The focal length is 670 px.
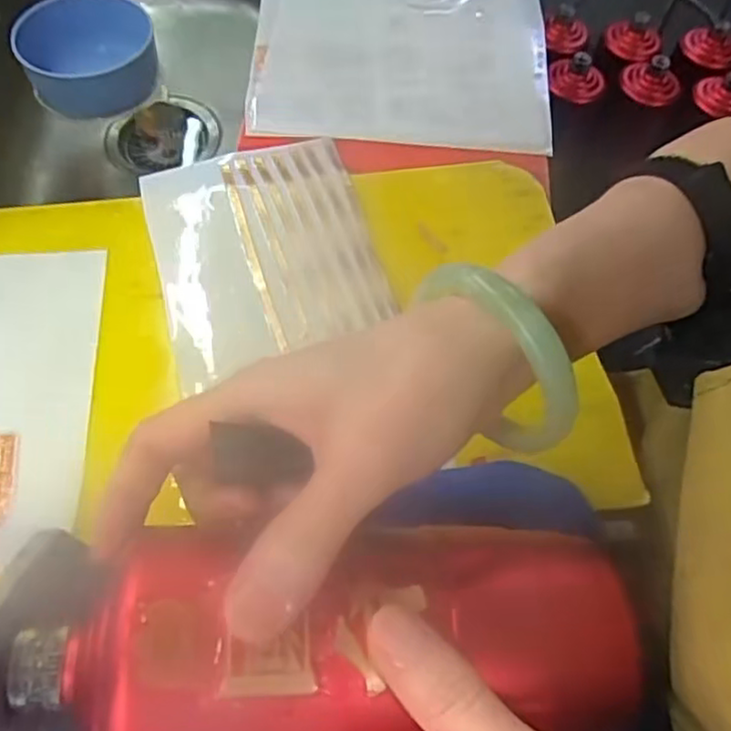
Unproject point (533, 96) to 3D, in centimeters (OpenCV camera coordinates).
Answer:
(12.5, -20.1, 49.3)

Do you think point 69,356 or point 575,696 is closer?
point 575,696

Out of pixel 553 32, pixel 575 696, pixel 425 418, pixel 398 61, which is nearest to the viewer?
pixel 425 418

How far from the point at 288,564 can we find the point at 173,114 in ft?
1.850

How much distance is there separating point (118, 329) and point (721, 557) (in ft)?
1.080

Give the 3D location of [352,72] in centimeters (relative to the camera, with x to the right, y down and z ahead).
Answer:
(-1.0, -22.5, 51.1)

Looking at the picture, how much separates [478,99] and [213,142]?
262 millimetres

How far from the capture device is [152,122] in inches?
25.13

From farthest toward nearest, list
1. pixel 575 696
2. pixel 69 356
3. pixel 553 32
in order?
pixel 553 32 → pixel 69 356 → pixel 575 696

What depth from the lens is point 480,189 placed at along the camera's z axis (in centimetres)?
44.3

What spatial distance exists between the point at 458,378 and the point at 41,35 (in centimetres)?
54.0

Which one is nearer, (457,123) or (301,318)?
(301,318)

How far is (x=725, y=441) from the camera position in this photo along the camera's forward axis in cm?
22.5

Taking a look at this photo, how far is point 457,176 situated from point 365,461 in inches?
11.89

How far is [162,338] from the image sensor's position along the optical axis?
1.286 feet

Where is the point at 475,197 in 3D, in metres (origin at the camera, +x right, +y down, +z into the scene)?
(0.072, -0.112, 0.440)

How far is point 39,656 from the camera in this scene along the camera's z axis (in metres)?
0.215

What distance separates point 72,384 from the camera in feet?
1.253

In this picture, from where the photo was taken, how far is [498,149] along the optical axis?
466 mm

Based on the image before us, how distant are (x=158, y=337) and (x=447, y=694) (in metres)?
0.276

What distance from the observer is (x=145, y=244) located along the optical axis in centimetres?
42.4

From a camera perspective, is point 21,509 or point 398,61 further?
point 398,61

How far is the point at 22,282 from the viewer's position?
16.13 inches
